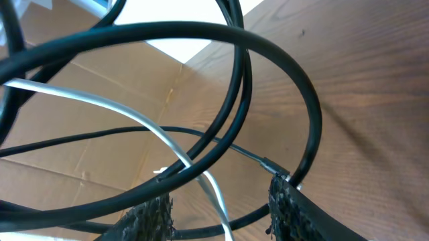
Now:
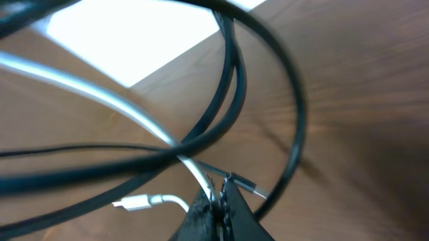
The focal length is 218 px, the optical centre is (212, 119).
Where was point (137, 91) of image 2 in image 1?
[192, 65]
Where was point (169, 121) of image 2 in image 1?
[223, 95]
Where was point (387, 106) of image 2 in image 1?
out of view
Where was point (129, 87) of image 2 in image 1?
[184, 63]
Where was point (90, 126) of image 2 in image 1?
[152, 101]
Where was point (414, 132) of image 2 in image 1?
out of view
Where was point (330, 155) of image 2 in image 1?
[405, 129]
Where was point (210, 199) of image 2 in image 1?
on the gripper
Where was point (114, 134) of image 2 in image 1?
[174, 108]
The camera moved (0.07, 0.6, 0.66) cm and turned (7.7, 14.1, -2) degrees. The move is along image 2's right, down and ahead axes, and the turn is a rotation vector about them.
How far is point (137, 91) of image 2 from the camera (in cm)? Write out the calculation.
In image 1: (192, 65)
Lens distortion: small
Without the rotation = (192, 65) rotated by (-7.7, -14.1, 2) degrees = (138, 92)
Parallax in x = 138 − 137 = 1 px, too small to triangulate
Depth ≈ 83.0 cm
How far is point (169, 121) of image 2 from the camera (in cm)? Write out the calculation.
In image 1: (223, 95)
Lens distortion: small
Without the rotation = (223, 95) rotated by (-7.7, -14.1, 2) degrees = (169, 124)
Parallax in y = 124 − 121 = 3 px, too small to triangulate
Depth ≈ 50.4 cm
